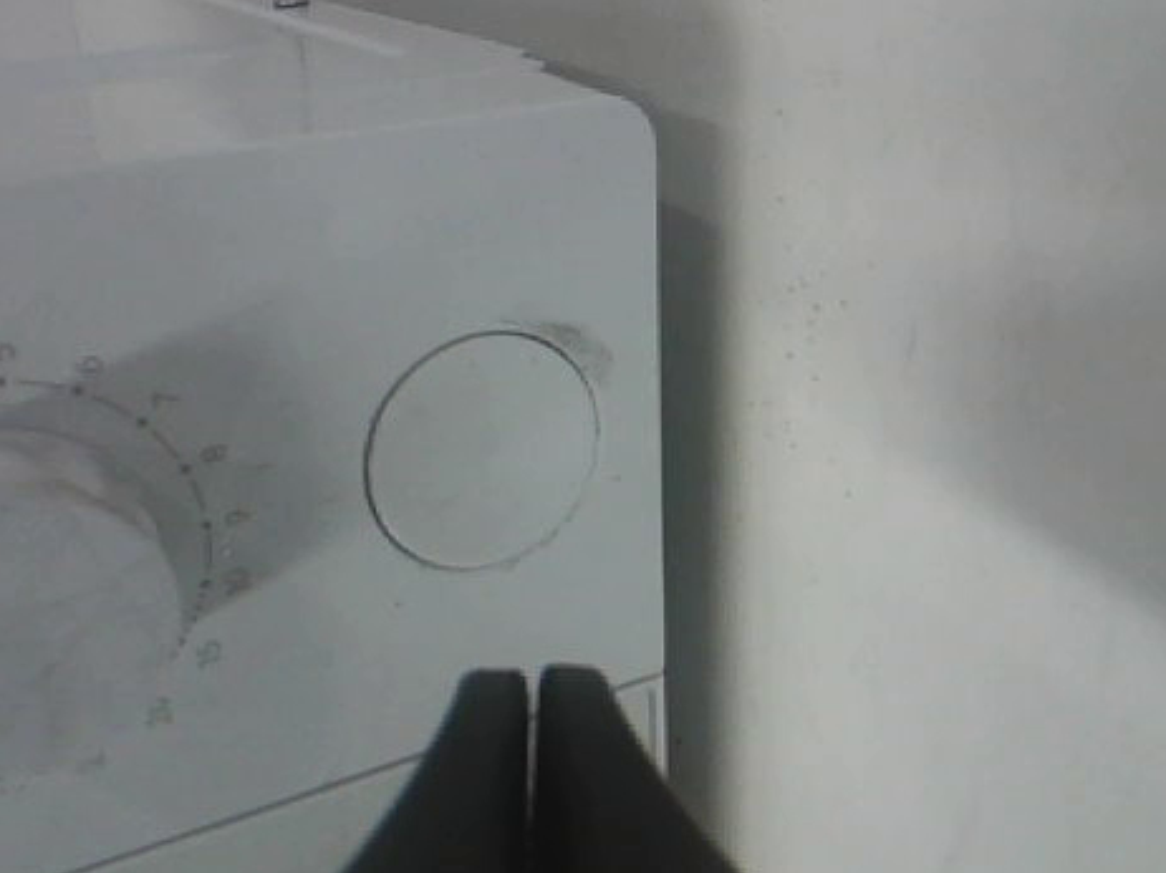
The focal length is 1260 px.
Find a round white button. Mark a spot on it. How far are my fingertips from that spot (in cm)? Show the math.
Where the fingertips would meet: pixel (523, 762), depth ≈ 12.0 cm
Round white button: pixel (483, 452), depth ≈ 17.5 cm
Ahead = object depth - fingertip depth = 17.5 - 12.0 = 5.5 cm
Right of the fingertips ≈ -0.6 cm
Down from the fingertips ≈ -2.9 cm
Straight-line distance = √(ahead² + right² + down²) = √(5.5² + (-0.6)² + (-2.9)²) = 6.2 cm
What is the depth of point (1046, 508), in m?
0.143
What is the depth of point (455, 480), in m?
0.175
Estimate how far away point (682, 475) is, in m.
0.221
